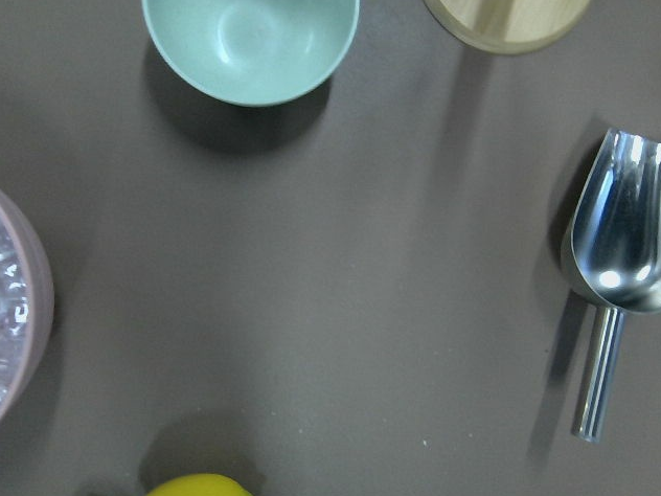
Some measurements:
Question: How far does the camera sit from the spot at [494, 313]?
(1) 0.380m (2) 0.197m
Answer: (1) 0.380m

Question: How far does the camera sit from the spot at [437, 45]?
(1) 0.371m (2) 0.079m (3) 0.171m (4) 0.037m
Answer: (1) 0.371m

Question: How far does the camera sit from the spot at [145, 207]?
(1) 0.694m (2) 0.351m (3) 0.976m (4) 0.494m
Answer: (2) 0.351m

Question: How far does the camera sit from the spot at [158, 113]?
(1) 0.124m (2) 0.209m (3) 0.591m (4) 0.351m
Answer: (4) 0.351m

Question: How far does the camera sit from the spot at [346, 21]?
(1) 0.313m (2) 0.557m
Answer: (1) 0.313m

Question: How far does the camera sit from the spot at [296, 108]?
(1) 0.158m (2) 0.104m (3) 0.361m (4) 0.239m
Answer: (3) 0.361m

